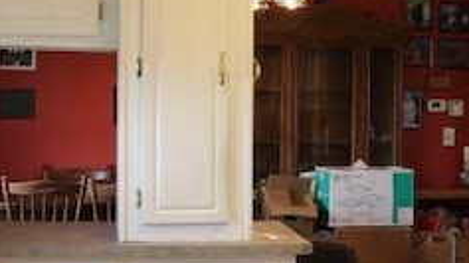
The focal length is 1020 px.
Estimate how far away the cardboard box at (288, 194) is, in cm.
672.3
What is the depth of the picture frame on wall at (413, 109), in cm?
745.7
